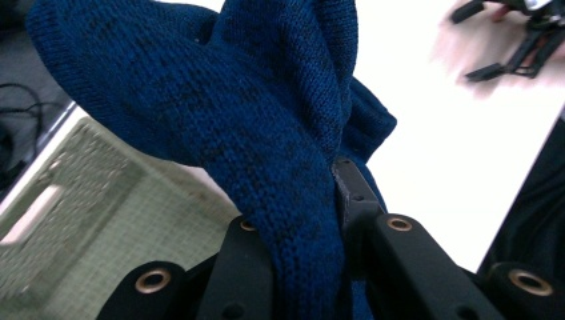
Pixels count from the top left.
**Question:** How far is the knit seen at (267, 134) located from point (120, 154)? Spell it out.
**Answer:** fifteen inches

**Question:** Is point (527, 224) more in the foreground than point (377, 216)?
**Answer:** no

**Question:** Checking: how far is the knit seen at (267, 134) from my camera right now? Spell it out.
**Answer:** three inches

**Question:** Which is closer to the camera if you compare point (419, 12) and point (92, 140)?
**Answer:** point (92, 140)

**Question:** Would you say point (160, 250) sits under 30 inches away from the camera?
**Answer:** yes

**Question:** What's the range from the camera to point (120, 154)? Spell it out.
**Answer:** sixteen inches

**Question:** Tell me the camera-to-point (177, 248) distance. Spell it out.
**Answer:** fifteen inches

